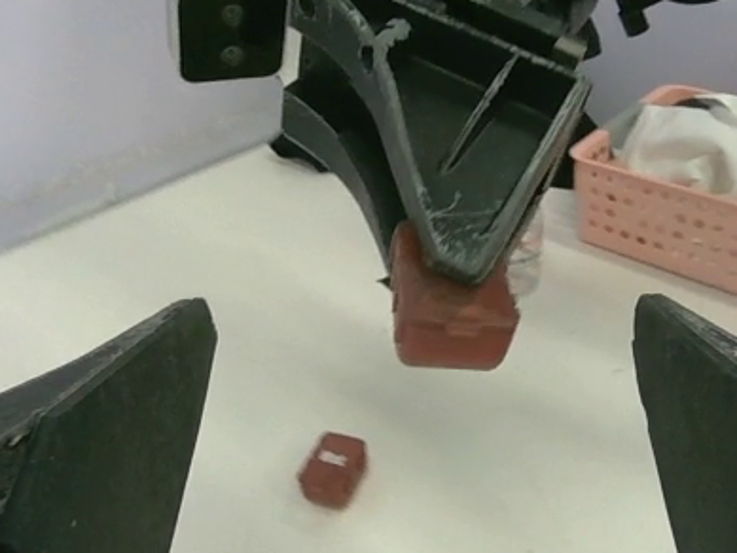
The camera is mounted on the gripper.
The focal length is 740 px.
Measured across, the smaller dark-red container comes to 1.2 inches.
